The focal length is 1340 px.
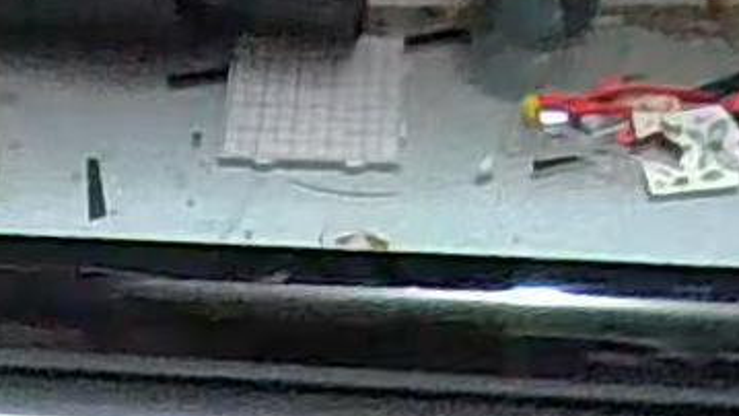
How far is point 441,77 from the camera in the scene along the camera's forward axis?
1151 mm

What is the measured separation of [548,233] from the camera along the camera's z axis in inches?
41.71

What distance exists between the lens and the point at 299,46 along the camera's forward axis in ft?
3.746

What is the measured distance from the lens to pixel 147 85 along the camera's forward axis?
1.135 meters

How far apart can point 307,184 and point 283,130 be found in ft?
0.186

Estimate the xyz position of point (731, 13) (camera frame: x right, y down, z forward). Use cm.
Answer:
(31.3, -16.8, 119.8)

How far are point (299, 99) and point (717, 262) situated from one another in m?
0.359

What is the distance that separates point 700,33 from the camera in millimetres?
1210

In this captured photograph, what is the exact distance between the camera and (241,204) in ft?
3.502

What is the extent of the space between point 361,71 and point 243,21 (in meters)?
0.108

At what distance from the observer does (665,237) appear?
1071 millimetres

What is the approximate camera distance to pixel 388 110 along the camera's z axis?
112.3 cm

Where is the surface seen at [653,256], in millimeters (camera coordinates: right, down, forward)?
(222, 38, 1068)

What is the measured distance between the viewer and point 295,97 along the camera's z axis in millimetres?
1123

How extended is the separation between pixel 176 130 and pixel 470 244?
0.262 metres

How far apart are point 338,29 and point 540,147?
196mm

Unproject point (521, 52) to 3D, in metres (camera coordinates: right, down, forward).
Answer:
(0.126, -0.129, 1.134)

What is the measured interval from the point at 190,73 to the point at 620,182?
14.50 inches
